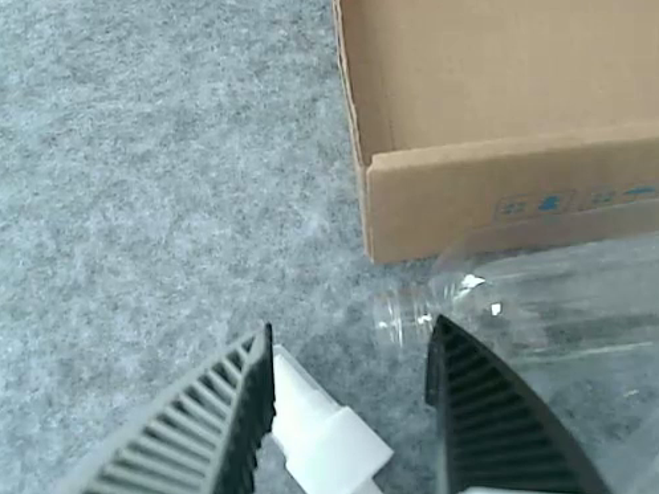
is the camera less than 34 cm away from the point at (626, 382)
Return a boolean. True
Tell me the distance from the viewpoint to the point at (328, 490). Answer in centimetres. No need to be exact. 16 cm.
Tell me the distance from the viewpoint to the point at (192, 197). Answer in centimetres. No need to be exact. 21 cm.
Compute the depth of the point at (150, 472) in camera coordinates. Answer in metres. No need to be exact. 0.09 m.
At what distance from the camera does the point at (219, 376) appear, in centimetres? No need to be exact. 11 cm.
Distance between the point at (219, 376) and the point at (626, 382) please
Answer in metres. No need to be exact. 0.12 m.
